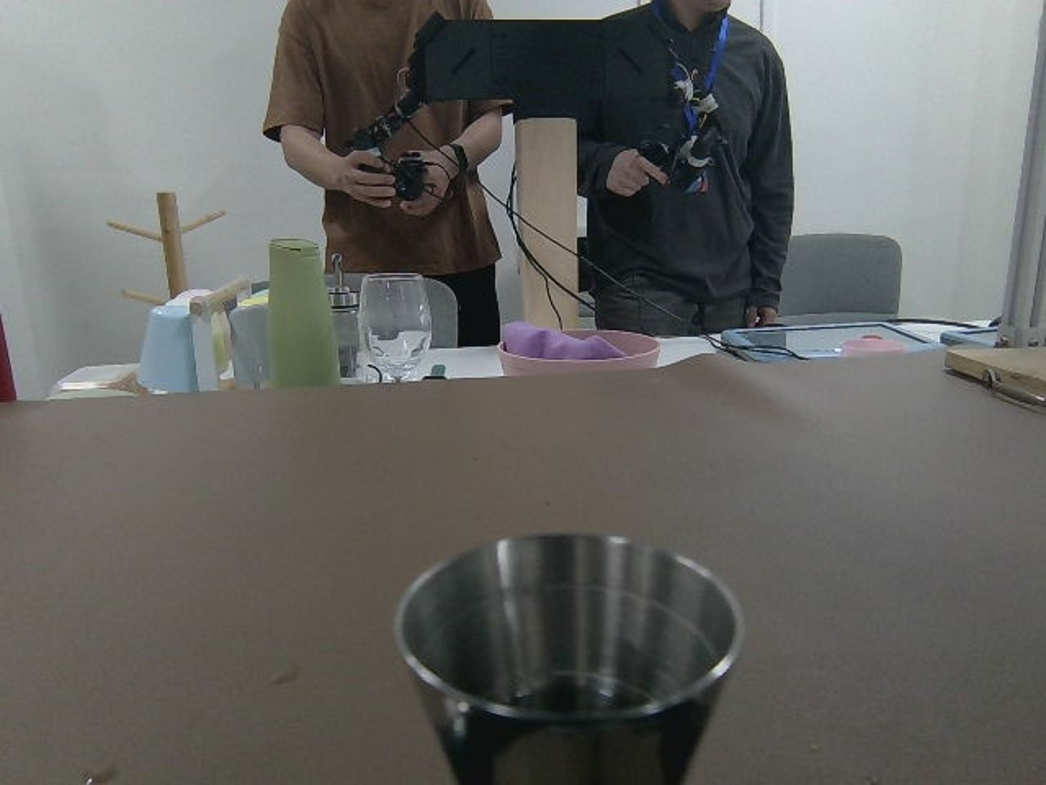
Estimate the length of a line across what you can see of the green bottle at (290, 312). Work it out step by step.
Actual size ≈ 5.9 cm
Opposite edges: (268, 313), (330, 312)
Size in the image = √((330 − 268)² + (313 − 312)²) = 62 px
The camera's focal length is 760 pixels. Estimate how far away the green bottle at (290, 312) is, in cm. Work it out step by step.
Depth = focal length × actual size ÷ size in the image = 760 × 5.9 ÷ 62 = 72.3 cm
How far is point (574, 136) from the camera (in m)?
1.27
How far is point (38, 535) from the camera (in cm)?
40.7
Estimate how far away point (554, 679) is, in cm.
13.3
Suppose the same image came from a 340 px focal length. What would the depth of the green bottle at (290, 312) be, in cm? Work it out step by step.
Depth = focal length × actual size ÷ size in the image = 340 × 5.9 ÷ 62 = 32.4 cm
